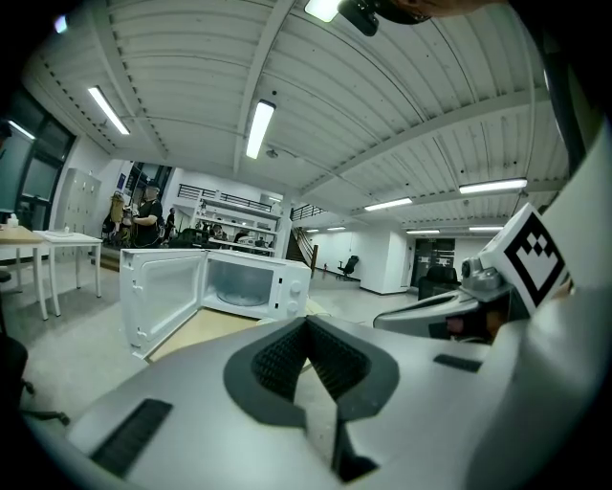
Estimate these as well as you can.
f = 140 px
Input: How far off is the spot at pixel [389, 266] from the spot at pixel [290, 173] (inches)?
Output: 183.0 inches
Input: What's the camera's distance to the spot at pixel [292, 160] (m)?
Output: 2.752 metres
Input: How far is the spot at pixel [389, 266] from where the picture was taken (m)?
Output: 4.969 metres
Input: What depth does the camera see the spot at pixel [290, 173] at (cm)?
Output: 331.3 centimetres
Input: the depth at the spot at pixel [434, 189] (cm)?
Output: 257.6 centimetres
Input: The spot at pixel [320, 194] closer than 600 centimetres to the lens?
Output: yes
